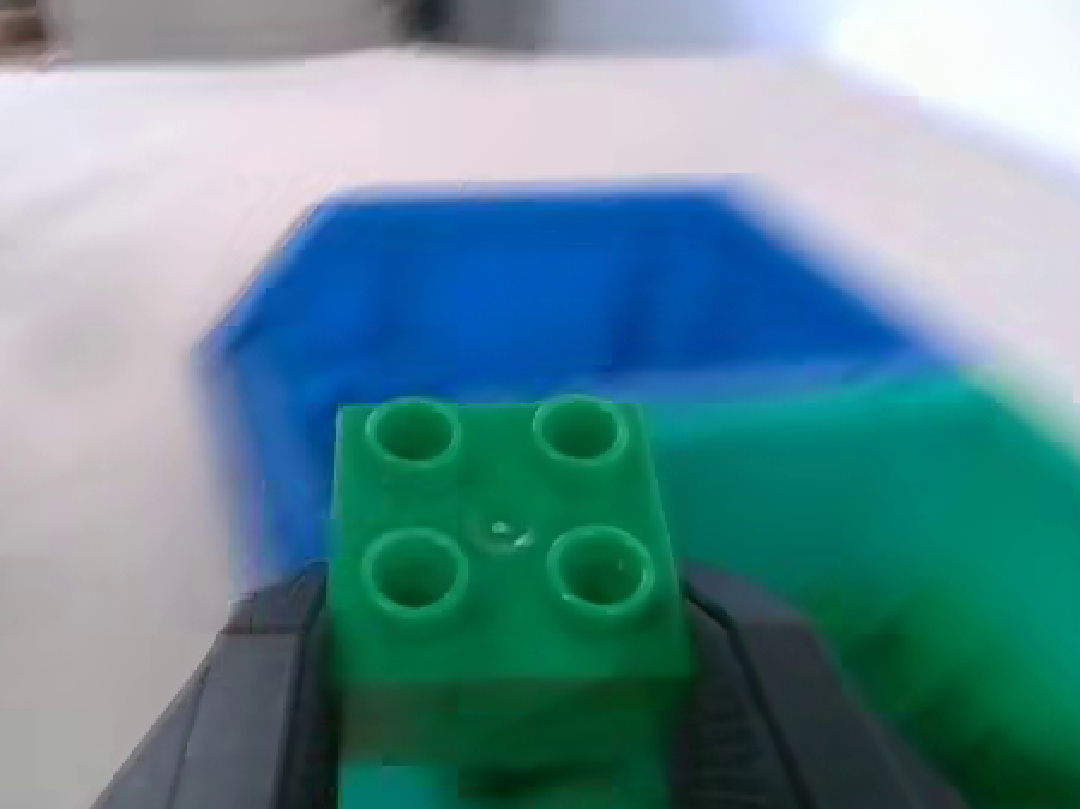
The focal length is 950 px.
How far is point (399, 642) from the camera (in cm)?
8.3
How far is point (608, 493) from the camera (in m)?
0.09
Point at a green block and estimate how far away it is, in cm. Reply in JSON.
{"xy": [502, 577], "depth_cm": 8.5}
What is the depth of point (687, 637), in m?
0.08
